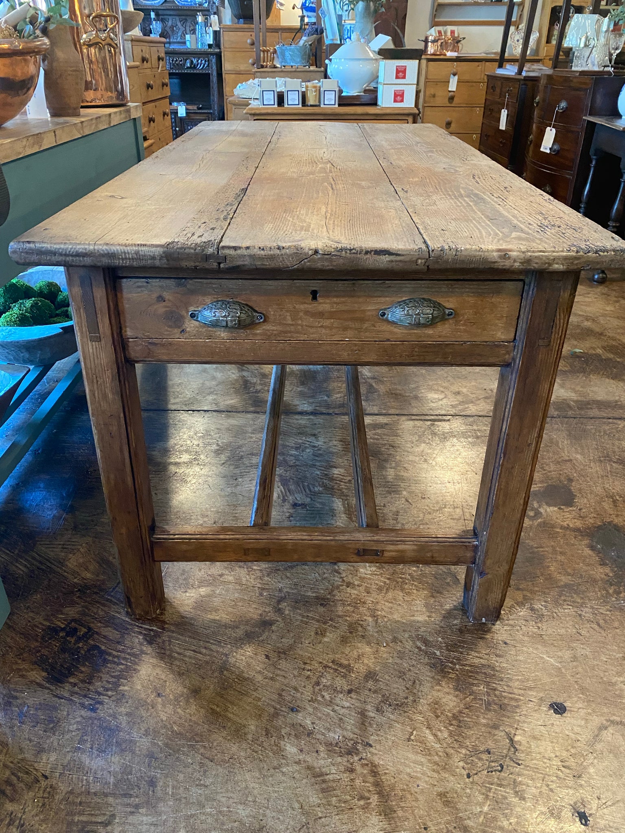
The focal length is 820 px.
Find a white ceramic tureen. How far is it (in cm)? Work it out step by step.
Position in the image: (353, 66)
Endpoints: (345, 94), (359, 37)
Size in pixels = √((359 - 345)² + (94 - 37)²) = 59 px
Real size ≈ 27.5 cm
Distance from the camera = focal length · real size / size in pixels = 820 · 27.5 / 59 = 382.2 cm
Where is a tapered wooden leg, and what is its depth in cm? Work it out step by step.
Position in the image: (116, 435)
Endpoints: (86, 267), (148, 617)
Size in pixels = √((148 - 86)² + (617 - 267)²) = 355 px
Real size ≈ 81.4 cm
Distance from the camera = focal length · real size / size in pixels = 820 · 81.4 / 355 = 188.0 cm
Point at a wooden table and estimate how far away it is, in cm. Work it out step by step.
Position in the image: (333, 114)
Endpoints: (243, 111), (418, 114)
Size in pixels = √((418 - 243)² + (114 - 111)²) = 175 px
Real size ≈ 78.6 cm
Distance from the camera = focal length · real size / size in pixels = 820 · 78.6 / 175 = 368.3 cm
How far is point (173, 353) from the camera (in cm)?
178.9
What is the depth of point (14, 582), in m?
2.178
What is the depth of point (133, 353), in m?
1.799
